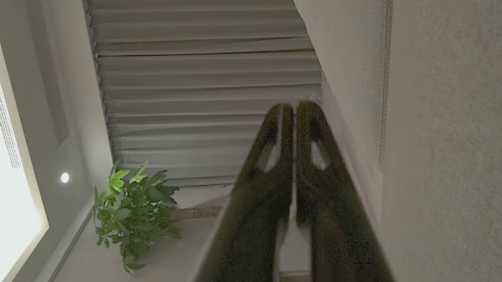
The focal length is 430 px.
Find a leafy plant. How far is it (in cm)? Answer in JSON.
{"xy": [135, 203], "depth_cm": 348.4}
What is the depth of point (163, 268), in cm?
339.9
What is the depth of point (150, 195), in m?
3.587
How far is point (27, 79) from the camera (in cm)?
343.6
